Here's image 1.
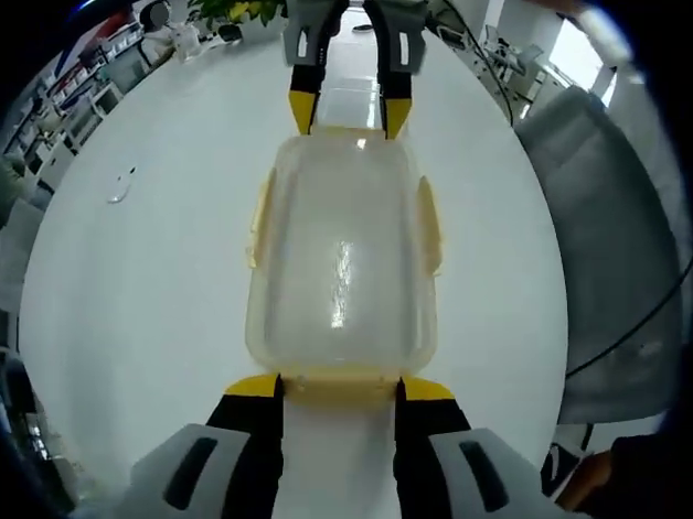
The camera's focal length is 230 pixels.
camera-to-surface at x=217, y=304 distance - 6.5 inches
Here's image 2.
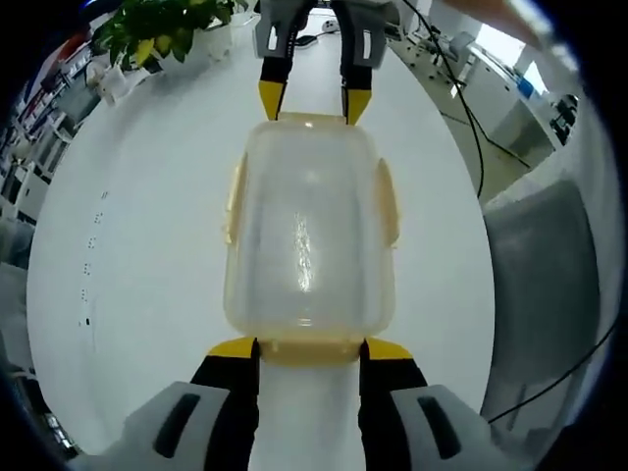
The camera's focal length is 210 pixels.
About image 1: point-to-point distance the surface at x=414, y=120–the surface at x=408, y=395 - 11.8 inches
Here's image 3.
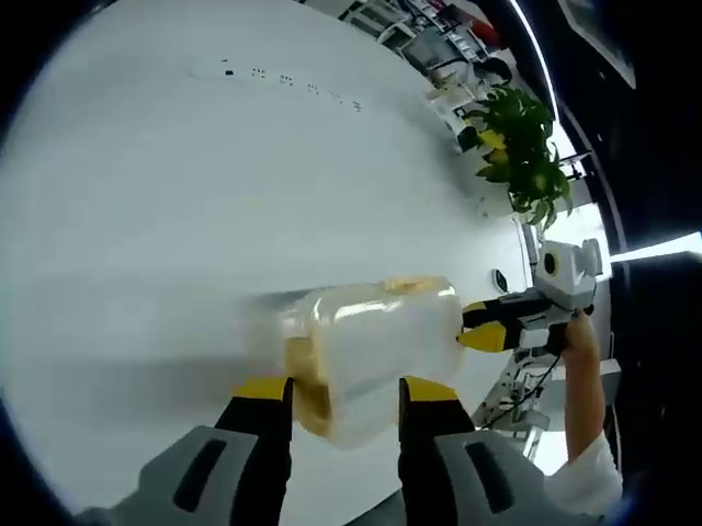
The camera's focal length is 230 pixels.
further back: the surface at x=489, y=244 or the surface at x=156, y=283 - the surface at x=489, y=244
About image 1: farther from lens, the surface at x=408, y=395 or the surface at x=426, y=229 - the surface at x=426, y=229
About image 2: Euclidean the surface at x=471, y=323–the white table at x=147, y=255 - 15.9 inches
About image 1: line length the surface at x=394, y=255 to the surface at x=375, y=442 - 5.4 inches
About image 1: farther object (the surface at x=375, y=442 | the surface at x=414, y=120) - the surface at x=414, y=120
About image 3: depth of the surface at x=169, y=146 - 5.5 inches
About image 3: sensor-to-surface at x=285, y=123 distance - 8.7 inches
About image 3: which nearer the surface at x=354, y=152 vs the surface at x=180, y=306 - the surface at x=180, y=306
